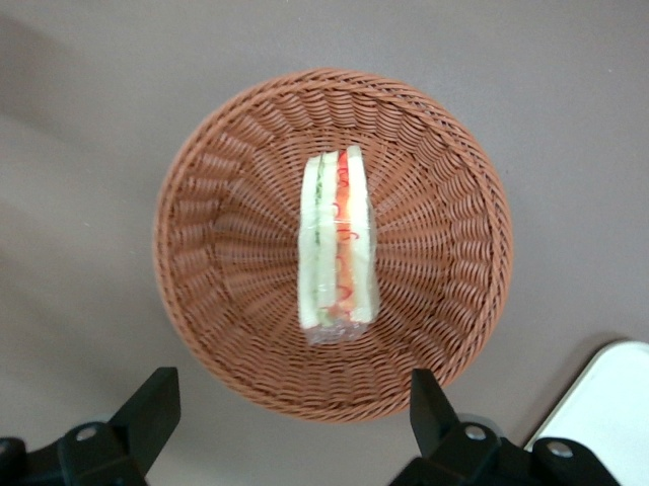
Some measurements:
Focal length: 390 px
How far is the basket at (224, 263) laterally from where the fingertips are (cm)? Looks like 8.4 cm left.
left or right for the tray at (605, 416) Right!
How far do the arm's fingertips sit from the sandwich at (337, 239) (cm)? Distance is 12.6 cm.
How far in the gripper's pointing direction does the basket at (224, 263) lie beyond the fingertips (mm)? I'd say 212 mm.
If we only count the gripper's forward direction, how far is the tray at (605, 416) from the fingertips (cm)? That'd be 19.0 cm.
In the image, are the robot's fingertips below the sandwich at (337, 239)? Yes.
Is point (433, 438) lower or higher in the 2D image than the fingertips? Point (433, 438) is lower in the 2D image.
